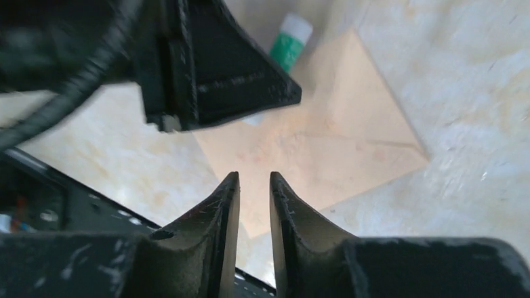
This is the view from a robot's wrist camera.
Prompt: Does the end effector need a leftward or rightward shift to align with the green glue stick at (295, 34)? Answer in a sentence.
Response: From the hand's current position, the green glue stick at (295, 34) is to the right.

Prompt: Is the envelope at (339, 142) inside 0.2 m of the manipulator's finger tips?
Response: yes

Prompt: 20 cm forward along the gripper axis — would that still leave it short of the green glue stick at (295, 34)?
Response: no

